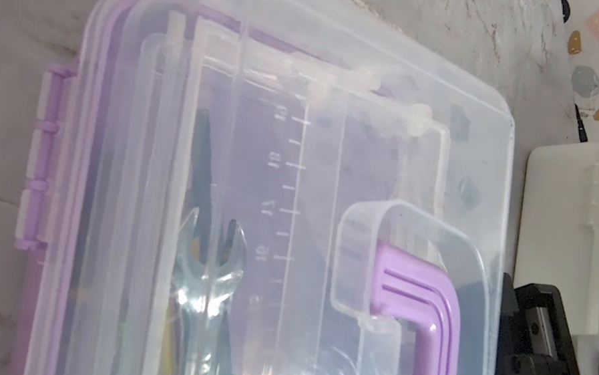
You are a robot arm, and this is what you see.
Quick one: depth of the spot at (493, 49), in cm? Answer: 42 centimetres.
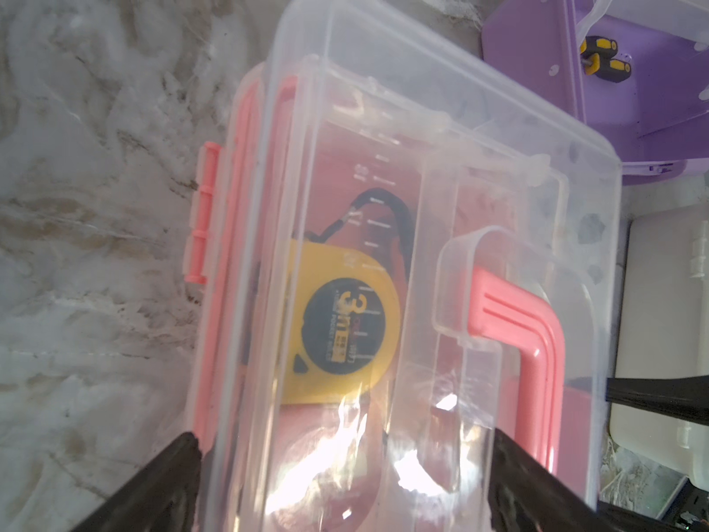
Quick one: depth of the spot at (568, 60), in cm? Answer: 20 centimetres.
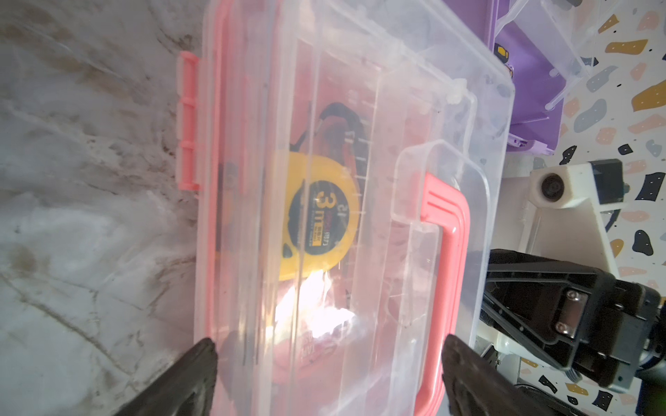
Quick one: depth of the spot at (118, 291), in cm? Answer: 14 centimetres.
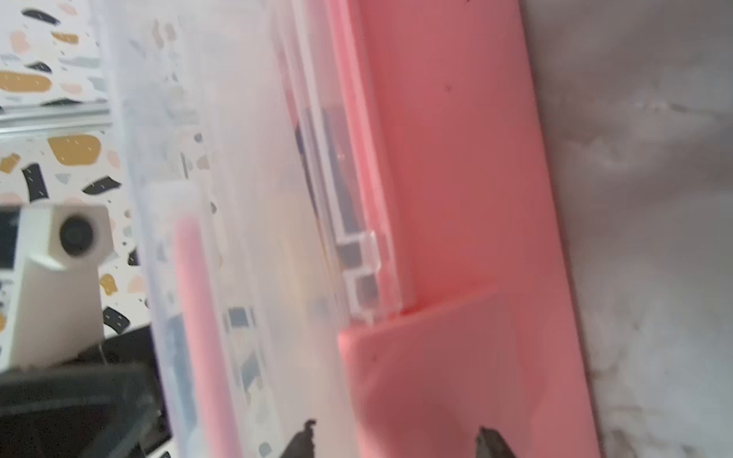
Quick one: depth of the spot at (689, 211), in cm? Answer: 9 centimetres.
